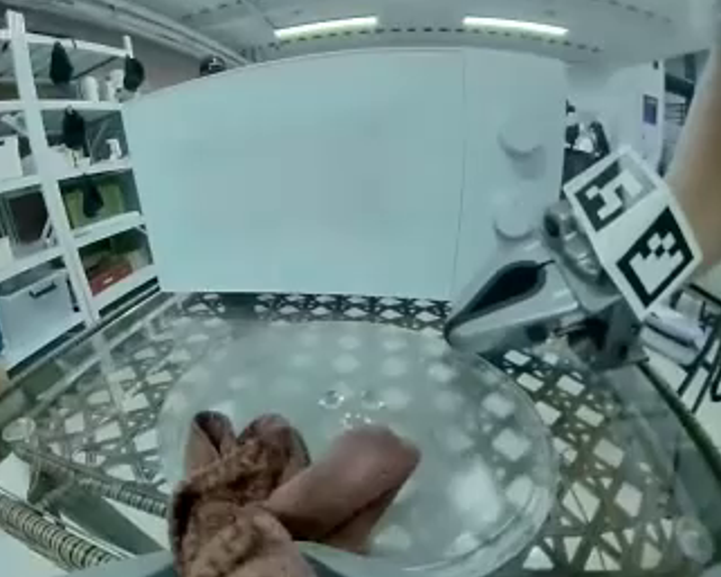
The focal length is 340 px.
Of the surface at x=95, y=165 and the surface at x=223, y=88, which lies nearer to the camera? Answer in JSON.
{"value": "surface at x=223, y=88"}
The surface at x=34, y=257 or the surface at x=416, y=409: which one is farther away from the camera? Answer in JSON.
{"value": "surface at x=34, y=257"}
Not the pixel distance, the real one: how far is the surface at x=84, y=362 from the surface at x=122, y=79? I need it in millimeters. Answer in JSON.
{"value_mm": 2867}
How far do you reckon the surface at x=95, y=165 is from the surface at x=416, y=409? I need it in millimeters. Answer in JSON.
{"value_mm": 2427}
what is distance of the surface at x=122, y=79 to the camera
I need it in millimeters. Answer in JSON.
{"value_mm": 2086}
